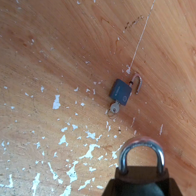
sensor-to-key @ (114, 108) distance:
27.5 centimeters
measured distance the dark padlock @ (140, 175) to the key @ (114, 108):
19.6 centimeters
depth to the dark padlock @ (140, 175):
8.0 centimeters
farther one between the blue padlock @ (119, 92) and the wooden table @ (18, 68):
the blue padlock
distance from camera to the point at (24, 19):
21.5 centimeters
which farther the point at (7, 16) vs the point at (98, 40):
the point at (98, 40)
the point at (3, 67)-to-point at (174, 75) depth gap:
15.2 centimeters
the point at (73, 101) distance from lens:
24.8 centimeters
